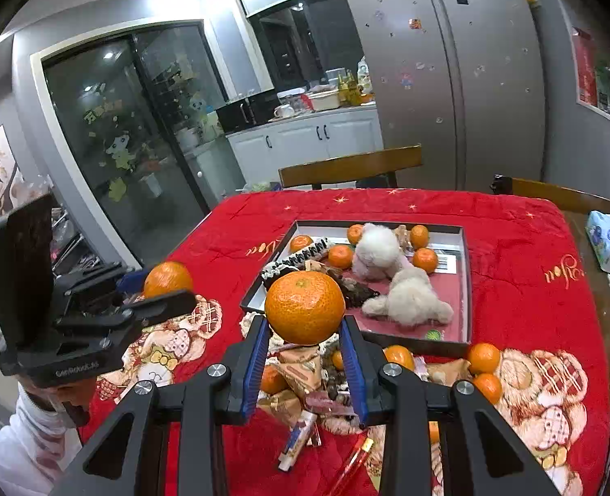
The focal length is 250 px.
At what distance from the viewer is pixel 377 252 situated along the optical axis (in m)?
0.322

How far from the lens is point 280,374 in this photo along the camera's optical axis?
0.256m

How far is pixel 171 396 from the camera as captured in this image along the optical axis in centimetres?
6.5

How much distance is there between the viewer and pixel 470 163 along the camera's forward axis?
1011mm

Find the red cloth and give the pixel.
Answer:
(528, 267)

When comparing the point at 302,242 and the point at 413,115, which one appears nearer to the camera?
the point at 302,242

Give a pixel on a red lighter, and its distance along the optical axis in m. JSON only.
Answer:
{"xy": [351, 466], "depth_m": 0.176}

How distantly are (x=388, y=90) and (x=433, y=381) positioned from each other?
3.943ft

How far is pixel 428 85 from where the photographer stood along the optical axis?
34.20 inches

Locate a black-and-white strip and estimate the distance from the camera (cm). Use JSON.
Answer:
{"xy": [300, 259], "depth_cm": 41.1}

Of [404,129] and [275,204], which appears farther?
[404,129]

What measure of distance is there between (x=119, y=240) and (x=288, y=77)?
74.35 inches

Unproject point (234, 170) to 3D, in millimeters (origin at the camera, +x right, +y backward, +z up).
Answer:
(-693, -2334, 767)

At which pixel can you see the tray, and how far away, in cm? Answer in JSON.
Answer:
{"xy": [465, 283], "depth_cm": 29.6}

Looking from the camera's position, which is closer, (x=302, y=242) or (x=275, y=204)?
(x=302, y=242)

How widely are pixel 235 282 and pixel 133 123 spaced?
1.683m

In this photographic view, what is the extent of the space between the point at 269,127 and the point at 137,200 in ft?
3.732

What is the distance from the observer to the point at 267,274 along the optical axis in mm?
376

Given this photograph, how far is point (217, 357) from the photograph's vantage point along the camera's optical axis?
0.334 metres

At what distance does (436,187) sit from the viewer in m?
1.195

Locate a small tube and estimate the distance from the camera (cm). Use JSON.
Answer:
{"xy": [300, 442], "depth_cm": 20.6}

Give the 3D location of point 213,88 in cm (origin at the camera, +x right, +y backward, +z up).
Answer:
(-85.7, -192.0, 153.0)
